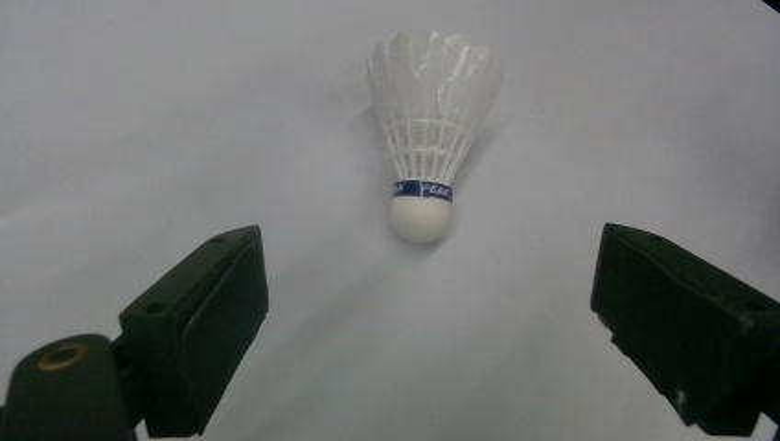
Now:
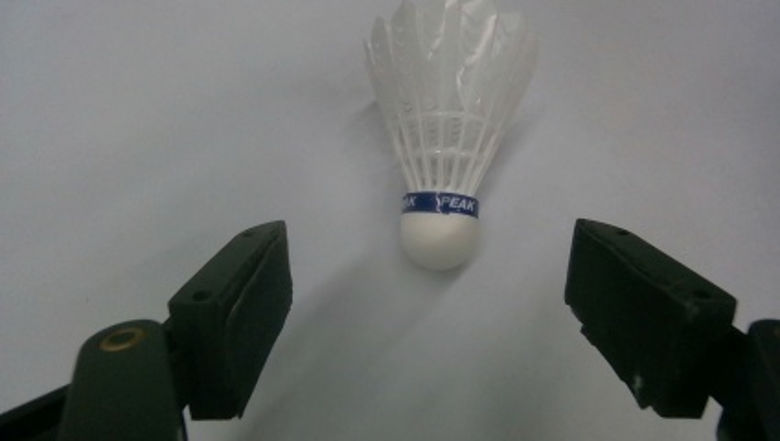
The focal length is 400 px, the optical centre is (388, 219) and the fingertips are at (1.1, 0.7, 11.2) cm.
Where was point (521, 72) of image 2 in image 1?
[488, 90]
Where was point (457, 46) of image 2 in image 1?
[438, 69]
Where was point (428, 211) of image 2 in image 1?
[413, 195]
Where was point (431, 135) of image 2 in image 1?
[417, 136]
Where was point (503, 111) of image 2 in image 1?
[473, 120]
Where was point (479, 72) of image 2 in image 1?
[455, 90]
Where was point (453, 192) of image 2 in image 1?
[433, 181]
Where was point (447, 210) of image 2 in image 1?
[428, 194]
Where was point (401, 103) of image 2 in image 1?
[394, 111]
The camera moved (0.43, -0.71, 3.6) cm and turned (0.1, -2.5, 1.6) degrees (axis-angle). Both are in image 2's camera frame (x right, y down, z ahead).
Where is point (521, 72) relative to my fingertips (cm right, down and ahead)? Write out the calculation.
Same point in image 1: (488, 90)
Lens distortion: small
Corrected for the turn = (488, 90) rotated by (-0.1, 2.5, -1.6) degrees = (503, 86)
Shift in x = 503 - 521 = -18 px
Pixels from centre = 503 - 388 = 115 px
Depth = (focal length * move right - pixels from centre * move ahead) / shift = (400 * 0.43 - 115 * 3.6) / (-18) = (172 - 414) / (-18) = -242 / (-18) = 13.4 cm
Right of the camera = (x - centre x) * depth / focal length = (521 - 388) * 13.4 / 400 = 4.5 cm
Down from the camera = (y - centre y) * depth / focal length = (72 - 219) * 13.4 / 400 = -4.9 cm
From the fingertips = (right, down, depth) - fingertips = (4.5, -4.9, 13.4) - (1.1, 0.7, 11.2) = (3.4, -5.6, 2.2) cm
If I closed now, would that point be between the fingertips? no
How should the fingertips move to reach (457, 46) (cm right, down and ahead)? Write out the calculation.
Same point in image 1: (438, 69)
Lens distortion: small
Corrected for the turn = (438, 69) rotated by (-0.1, 2.5, -1.6) degrees = (452, 67)
Shift in y = 67 - 46 = 21 px
Pixels from centre = 67 - 219 = -152 px
Depth = (focal length * move down - pixels from centre * move ahead) / shift = (400 * (-0.71) - (-152) * 3.6) / 21 = (-284 - (-547.2)) / 21 = 263.2 / 21 = 12.5 cm
Right of the camera = (x - centre x) * depth / focal length = (457 - 388) * 12.5 / 400 = 2.2 cm
Down from the camera = (y - centre y) * depth / focal length = (46 - 219) * 12.5 / 400 = -5.4 cm
From the fingertips = (right, down, depth) - fingertips = (2.2, -5.4, 12.5) - (1.1, 0.7, 11.2) = (1.1, -6.1, 1.3) cm
If I closed now, would that point be between the fingertips? no
